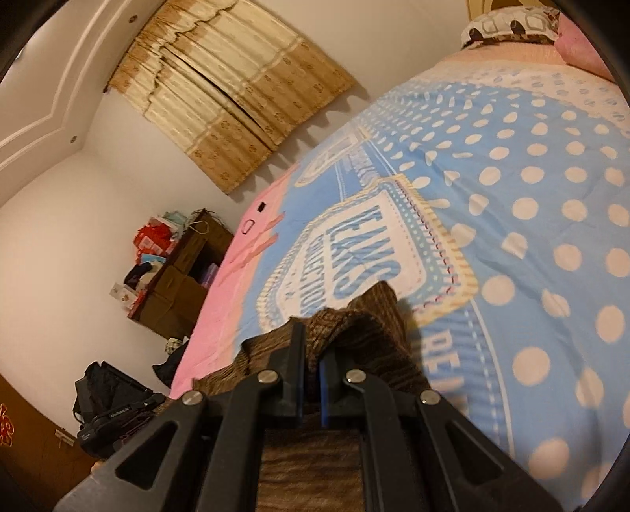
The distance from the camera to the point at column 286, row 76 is 1.38 m.
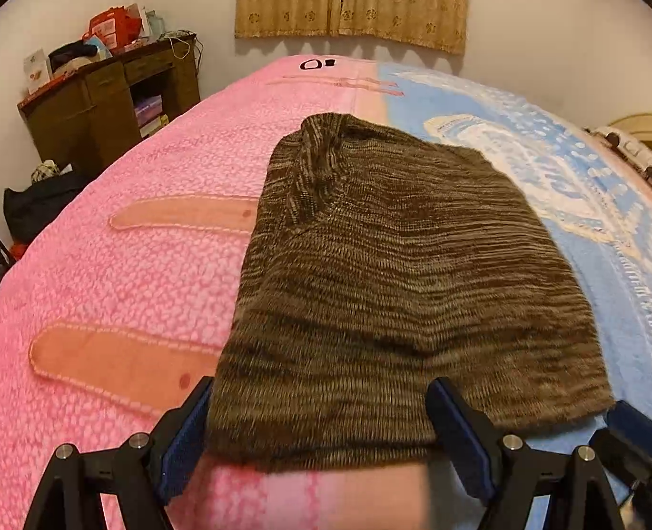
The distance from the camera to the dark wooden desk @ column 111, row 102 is 0.95 m.
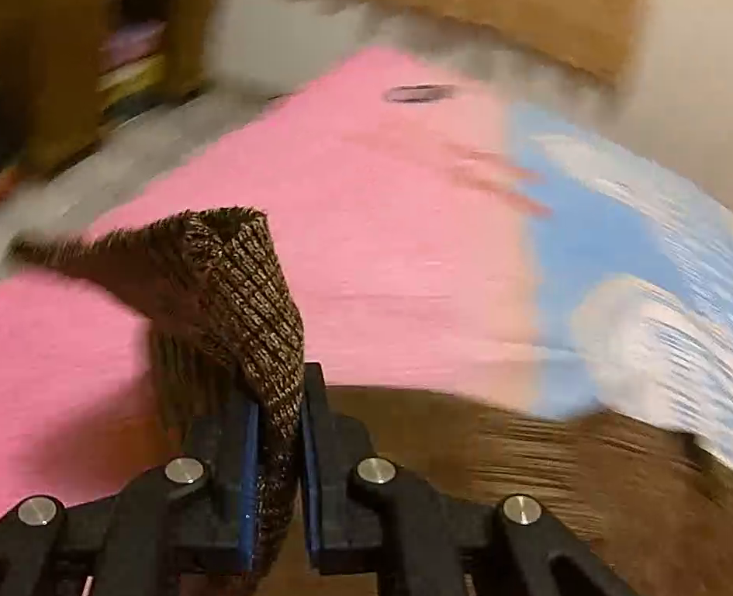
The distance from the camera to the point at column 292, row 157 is 0.45 m.
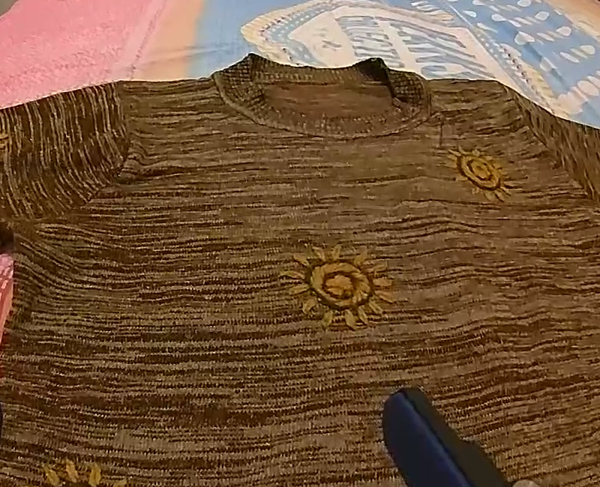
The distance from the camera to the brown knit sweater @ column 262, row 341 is 0.21 m.
